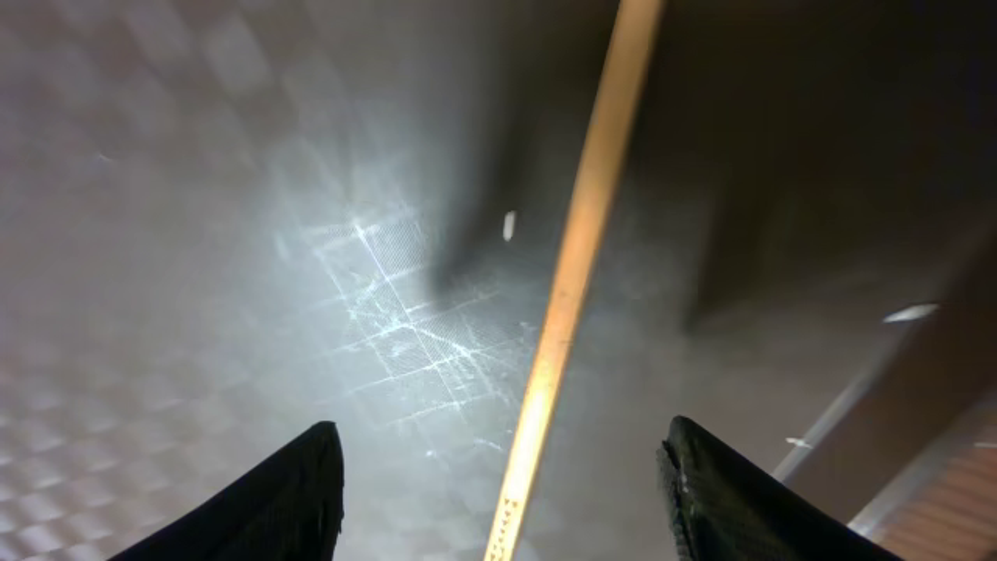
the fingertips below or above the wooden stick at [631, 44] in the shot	below
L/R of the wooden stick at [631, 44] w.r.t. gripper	right
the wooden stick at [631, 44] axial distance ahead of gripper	29 millimetres
